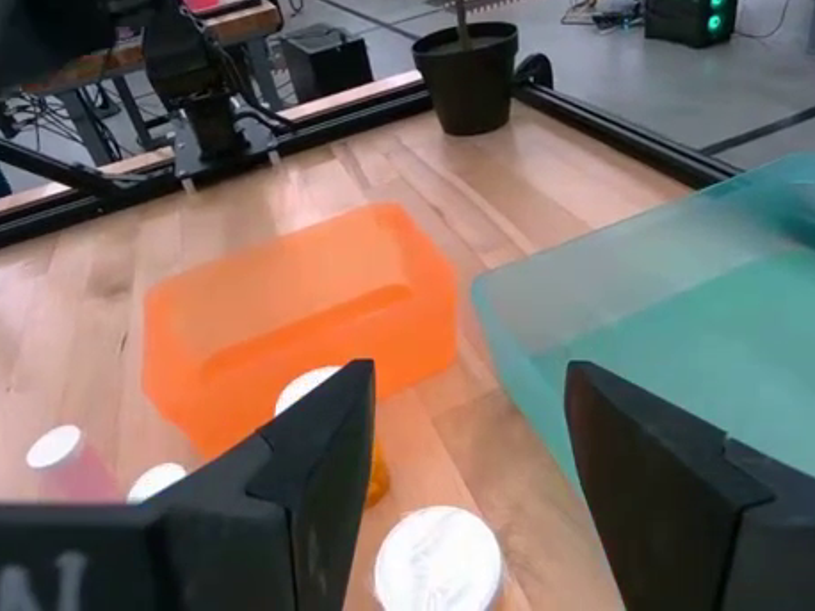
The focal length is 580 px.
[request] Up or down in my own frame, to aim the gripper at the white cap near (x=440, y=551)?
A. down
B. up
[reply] A.
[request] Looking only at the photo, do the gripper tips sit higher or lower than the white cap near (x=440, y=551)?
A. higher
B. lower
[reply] A.
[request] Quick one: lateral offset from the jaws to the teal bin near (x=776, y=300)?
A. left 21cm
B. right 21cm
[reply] B.
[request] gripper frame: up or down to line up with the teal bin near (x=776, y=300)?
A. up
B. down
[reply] B.
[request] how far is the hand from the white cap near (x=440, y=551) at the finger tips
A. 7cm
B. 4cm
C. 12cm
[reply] C.
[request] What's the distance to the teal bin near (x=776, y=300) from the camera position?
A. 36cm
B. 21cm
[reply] A.
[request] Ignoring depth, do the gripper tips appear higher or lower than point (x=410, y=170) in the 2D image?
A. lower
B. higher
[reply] A.
